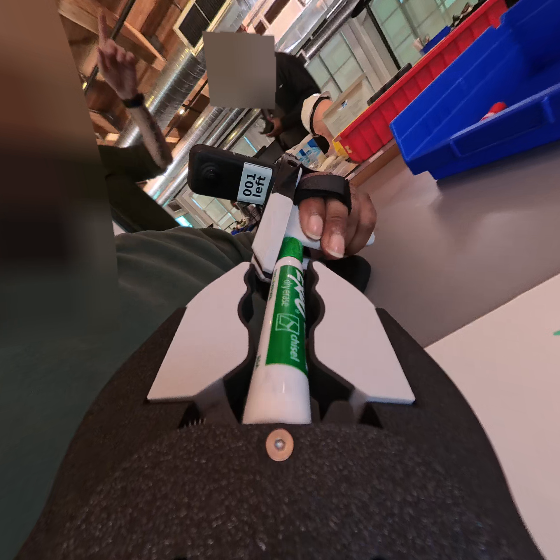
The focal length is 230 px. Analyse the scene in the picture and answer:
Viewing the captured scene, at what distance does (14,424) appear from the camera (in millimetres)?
123

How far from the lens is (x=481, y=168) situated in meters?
0.276

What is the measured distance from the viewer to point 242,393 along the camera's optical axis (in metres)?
0.075

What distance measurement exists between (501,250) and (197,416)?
22.2 centimetres

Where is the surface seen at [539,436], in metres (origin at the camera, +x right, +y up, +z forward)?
(0.103, -0.062, 0.094)

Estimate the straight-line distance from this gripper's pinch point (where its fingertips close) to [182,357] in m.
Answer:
0.084

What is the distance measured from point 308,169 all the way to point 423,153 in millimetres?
196

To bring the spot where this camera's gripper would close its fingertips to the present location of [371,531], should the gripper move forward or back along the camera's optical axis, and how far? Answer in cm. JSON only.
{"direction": "back", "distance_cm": 10.5}

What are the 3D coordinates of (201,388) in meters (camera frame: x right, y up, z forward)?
(-0.021, -0.030, 0.064)

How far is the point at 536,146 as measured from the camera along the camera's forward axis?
0.751 feet

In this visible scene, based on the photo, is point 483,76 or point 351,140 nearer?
point 483,76

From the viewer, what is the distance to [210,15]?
263.3 centimetres

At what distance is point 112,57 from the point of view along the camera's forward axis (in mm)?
582

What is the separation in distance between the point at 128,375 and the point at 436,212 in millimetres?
321

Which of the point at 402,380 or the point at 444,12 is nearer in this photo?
the point at 402,380

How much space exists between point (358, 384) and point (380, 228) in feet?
1.056

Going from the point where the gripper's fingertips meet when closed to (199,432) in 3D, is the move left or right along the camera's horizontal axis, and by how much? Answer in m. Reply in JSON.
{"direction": "left", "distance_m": 0.017}

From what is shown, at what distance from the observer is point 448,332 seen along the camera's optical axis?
153mm

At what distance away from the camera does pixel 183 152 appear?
4.881 metres

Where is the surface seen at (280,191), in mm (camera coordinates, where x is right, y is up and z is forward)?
(0, 59, 157)

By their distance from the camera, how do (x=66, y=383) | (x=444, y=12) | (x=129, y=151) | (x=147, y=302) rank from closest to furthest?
1. (x=66, y=383)
2. (x=147, y=302)
3. (x=129, y=151)
4. (x=444, y=12)

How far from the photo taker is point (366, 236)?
224 mm

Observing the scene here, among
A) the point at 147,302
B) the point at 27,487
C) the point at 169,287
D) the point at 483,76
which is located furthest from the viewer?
the point at 483,76

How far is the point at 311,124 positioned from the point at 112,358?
1633 millimetres

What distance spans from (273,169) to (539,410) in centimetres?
24.9

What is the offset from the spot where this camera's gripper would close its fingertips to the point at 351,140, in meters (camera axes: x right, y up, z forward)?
(0.200, 0.384, 0.515)

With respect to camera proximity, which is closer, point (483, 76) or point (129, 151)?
point (483, 76)
